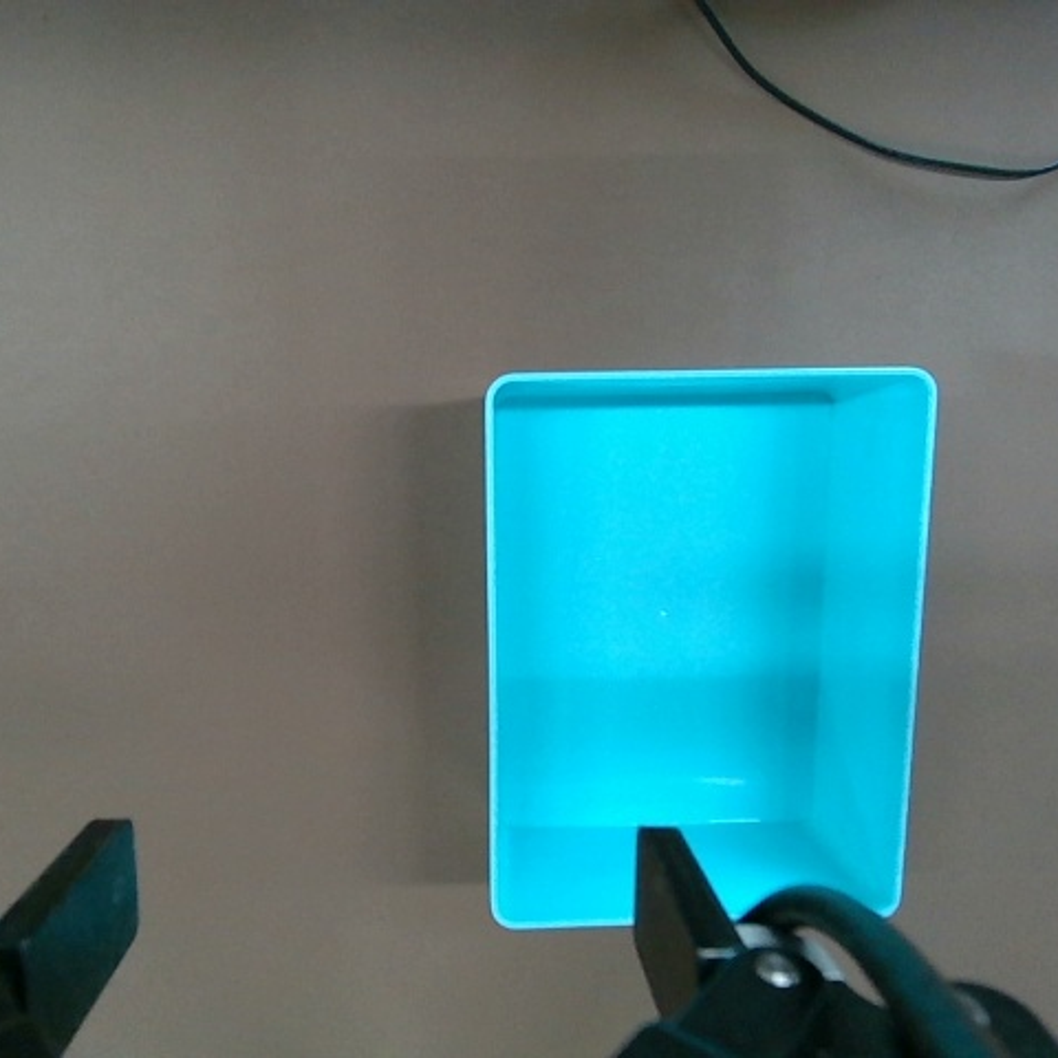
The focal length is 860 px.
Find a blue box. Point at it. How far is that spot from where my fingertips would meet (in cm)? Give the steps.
Where the fingertips would meet: pixel (392, 843), depth ≈ 16.4 cm
Blue box: pixel (710, 534), depth ≈ 56.2 cm
Forward = object depth − fingertip depth = 56.2 − 16.4 = 39.8 cm
Right of the fingertips ≈ 18.4 cm
Down from the fingertips ≈ -5.8 cm
Distance = √(forward² + right² + down²) = √(39.8² + 18.4² + (-5.8)²) = 44.2 cm
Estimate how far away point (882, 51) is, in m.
0.52
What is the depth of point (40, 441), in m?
0.55
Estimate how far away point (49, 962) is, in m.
0.12
